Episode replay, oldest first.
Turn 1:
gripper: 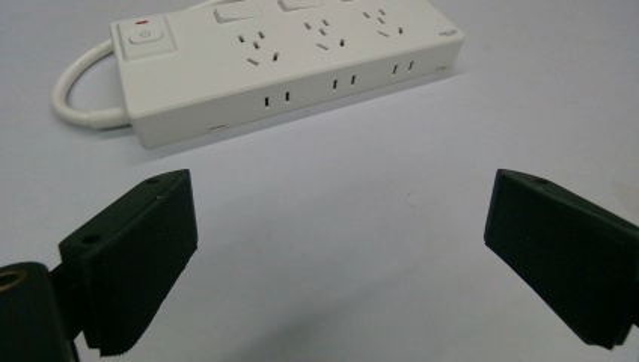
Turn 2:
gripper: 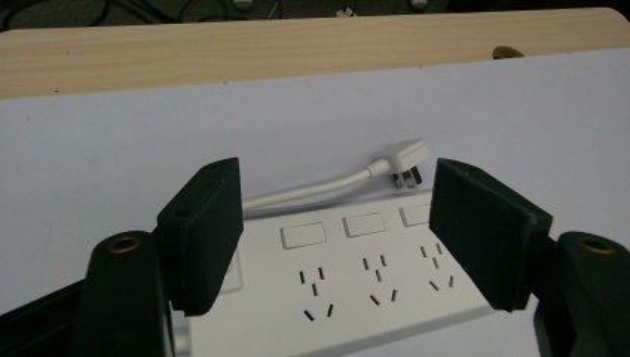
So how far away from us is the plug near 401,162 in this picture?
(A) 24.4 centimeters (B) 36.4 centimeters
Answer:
A
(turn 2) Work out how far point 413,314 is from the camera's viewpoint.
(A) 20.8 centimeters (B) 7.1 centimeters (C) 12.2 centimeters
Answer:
A
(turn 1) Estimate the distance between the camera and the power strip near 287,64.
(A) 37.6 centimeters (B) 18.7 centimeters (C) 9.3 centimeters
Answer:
B
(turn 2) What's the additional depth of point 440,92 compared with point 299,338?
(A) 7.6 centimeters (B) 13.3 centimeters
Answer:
B
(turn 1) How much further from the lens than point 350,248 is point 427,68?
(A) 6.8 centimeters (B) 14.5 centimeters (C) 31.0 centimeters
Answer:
A
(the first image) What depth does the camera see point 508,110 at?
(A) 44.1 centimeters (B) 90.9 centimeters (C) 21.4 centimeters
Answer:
C
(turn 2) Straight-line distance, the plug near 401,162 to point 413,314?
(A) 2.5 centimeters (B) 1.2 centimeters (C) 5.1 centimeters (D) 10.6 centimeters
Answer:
D
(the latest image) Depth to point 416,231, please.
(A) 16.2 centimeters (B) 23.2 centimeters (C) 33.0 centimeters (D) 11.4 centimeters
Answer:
B
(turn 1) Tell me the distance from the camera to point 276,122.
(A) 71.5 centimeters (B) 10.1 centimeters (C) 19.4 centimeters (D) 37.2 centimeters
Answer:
C
